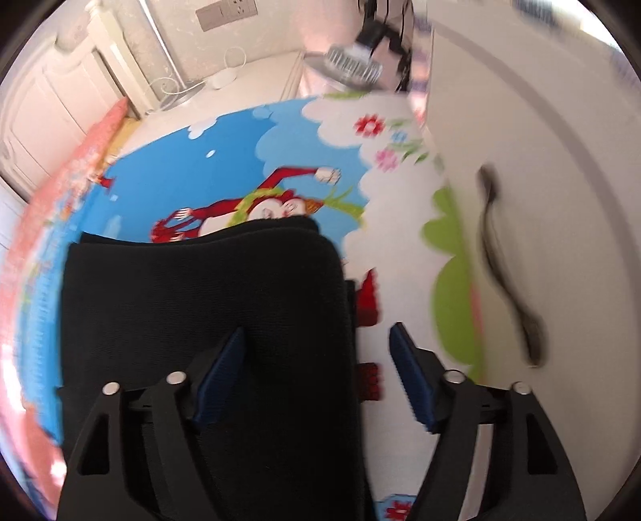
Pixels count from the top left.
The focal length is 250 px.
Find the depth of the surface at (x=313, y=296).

Estimated at 11.7 cm.

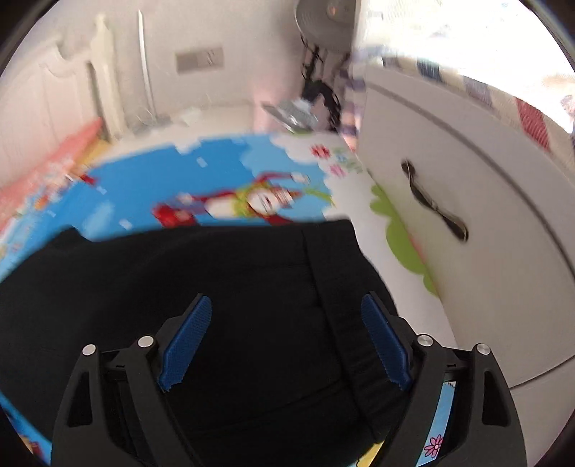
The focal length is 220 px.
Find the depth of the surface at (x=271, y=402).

Estimated at 11.2 cm.

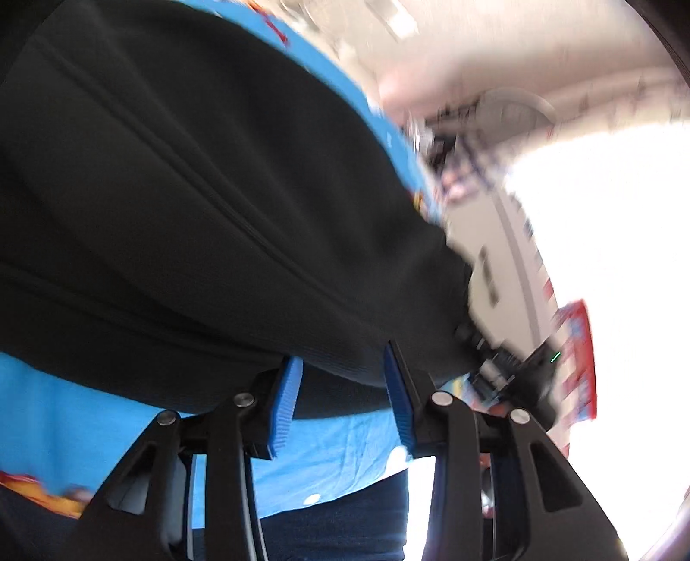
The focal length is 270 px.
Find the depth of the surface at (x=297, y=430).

Estimated at 14.8 cm.

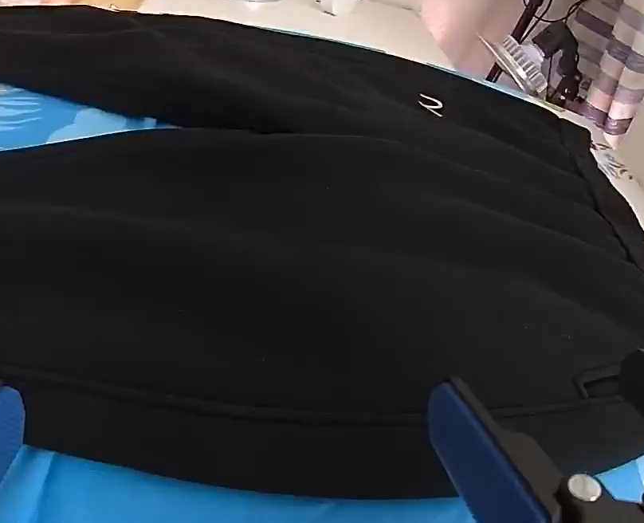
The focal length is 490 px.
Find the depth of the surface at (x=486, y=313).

Estimated at 27.9 cm.

